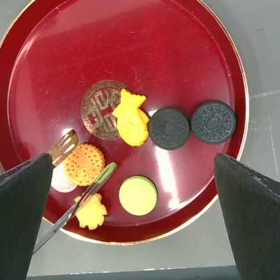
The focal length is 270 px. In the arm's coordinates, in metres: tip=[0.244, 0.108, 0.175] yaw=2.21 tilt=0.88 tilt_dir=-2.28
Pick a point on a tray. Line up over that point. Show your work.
Tray: pixel (125, 30)
Going straight down, the gripper lands at: (170, 138)
Error right in the picture ≈ -0.052 m
Error up in the picture ≈ 0.121 m
Picture right, in the arm's axes = (cos(yaw), sin(yaw)) = (cos(2.21), sin(2.21)) = (-0.597, 0.803)
Picture up, in the arm's axes = (-sin(yaw), cos(yaw)) = (-0.803, -0.597)
Move = error right · picture right + error up · picture up = -0.052 · (-0.597, 0.803) + 0.121 · (-0.803, -0.597) = (-0.066, -0.114) m
Goal = tip + move = (0.244, 0.108) + (-0.066, -0.114) = (0.178, -0.006) m
Distance to move = √((-0.066)² + (-0.114)²) = 0.132 m
Already lined up (within 0.02 m)? 0.132 ≥ 0.02, so no
